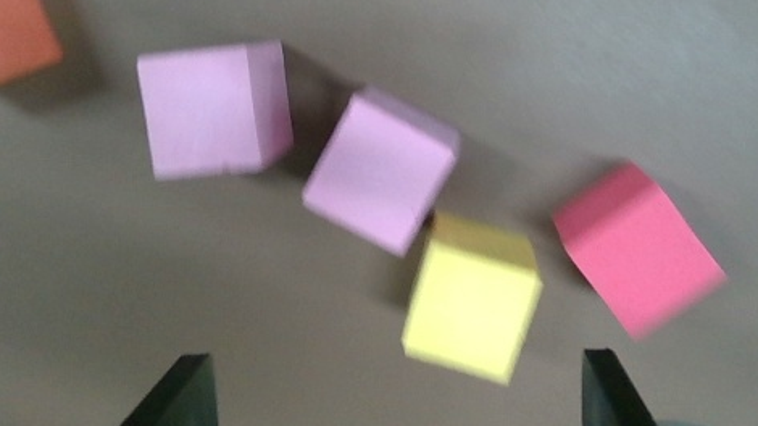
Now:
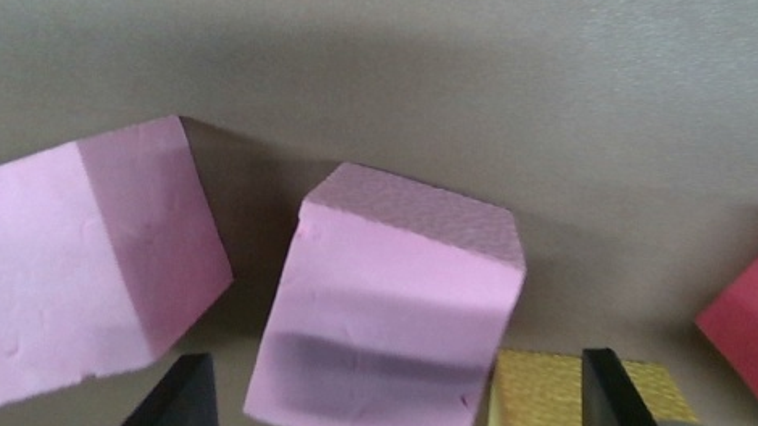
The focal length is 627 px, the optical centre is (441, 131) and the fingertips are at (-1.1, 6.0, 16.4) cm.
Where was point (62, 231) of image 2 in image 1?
[228, 91]
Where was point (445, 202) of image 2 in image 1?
[424, 116]
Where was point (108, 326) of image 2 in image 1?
[242, 143]
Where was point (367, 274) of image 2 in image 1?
[376, 140]
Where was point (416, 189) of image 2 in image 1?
[409, 106]
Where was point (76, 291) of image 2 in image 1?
[229, 123]
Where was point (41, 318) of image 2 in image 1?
[208, 134]
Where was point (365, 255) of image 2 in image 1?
[377, 131]
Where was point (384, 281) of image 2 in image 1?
[384, 145]
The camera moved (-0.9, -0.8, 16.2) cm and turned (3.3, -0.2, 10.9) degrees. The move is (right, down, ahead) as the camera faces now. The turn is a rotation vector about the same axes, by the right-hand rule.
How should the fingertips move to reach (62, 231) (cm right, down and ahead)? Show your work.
In image 1: (228, 91)
Lens distortion: small
Corrected for the turn = (228, 91) rotated by (-3.3, 0.2, -10.9) degrees = (230, 168)
Shift in x = 230 - 62 = 168 px
Pixels from centre = 230 - 441 = -211 px
Depth = (focal length * move right - pixels from centre * move ahead) / shift = (627 * (-0.9) - (-211) * 16.2) / 168 = (-564.3 - (-3418.2)) / 168 = 2853.9 / 168 = 17.0 cm
Right of the camera = (x - centre x) * depth / focal length = (62 - 441) * 17.0 / 627 = -10.3 cm
Down from the camera = (y - centre y) * depth / focal length = (231 - 131) * 17.0 / 627 = 2.7 cm
From the fingertips = (right, down, depth) - fingertips = (-10.3, 2.7, 17.0) - (-1.1, 6.0, 16.4) = (-9.2, -3.3, 0.6) cm
Would closing now pinch that exact spot? no
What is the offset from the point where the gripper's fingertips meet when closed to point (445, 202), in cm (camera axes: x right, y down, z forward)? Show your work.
In image 1: (424, 116)
Lens distortion: small
Corrected for the turn = (424, 116) rotated by (-3.3, 0.2, -10.9) degrees = (427, 155)
Shift in y = 155 - 202 = -47 px
Pixels from centre = 155 - 131 = 24 px
Depth = (focal length * move down - pixels from centre * move ahead) / shift = (627 * (-0.8) - 24 * 16.2) / (-47) = (-501.6 - 388.8) / (-47) = -890.4 / (-47) = 18.9 cm
Right of the camera = (x - centre x) * depth / focal length = (445 - 441) * 18.9 / 627 = 0.1 cm
Down from the camera = (y - centre y) * depth / focal length = (202 - 131) * 18.9 / 627 = 2.1 cm
From the fingertips = (right, down, depth) - fingertips = (0.1, 2.1, 18.9) - (-1.1, 6.0, 16.4) = (1.2, -3.9, 2.5) cm
Would closing now pinch that exact spot? no
